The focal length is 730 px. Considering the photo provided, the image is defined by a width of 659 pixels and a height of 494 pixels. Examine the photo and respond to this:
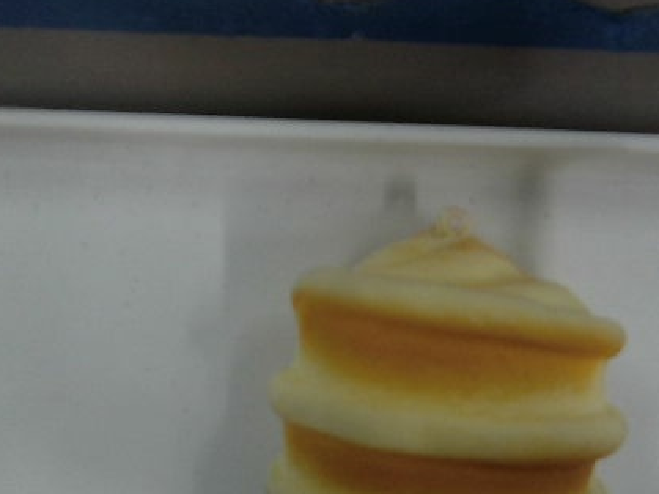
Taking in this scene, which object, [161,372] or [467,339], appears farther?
[161,372]

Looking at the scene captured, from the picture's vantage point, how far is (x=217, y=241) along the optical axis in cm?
14.6

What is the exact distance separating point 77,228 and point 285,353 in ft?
0.156

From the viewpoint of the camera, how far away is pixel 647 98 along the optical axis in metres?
0.140

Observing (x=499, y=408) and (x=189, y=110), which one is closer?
(x=499, y=408)

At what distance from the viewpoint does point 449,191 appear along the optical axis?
0.143m

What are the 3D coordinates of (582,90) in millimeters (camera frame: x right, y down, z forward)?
(49, -30, 141)

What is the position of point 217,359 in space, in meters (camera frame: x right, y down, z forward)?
(-0.023, 0.023, 0.150)

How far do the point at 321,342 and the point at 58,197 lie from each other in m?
0.065

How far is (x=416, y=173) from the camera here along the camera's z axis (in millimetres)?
143

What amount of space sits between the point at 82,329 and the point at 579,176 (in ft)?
0.340

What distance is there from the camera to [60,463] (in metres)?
0.156

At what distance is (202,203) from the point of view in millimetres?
145

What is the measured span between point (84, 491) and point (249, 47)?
9.8 centimetres

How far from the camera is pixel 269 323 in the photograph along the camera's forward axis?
0.149 metres

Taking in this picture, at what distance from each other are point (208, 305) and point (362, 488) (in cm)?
5.4

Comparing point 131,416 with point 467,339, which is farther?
point 131,416

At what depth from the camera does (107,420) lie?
154 millimetres

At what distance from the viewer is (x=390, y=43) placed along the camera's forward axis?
14.1 cm

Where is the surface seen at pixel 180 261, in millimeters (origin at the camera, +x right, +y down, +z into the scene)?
(-30, 3, 148)

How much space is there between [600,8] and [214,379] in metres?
0.105
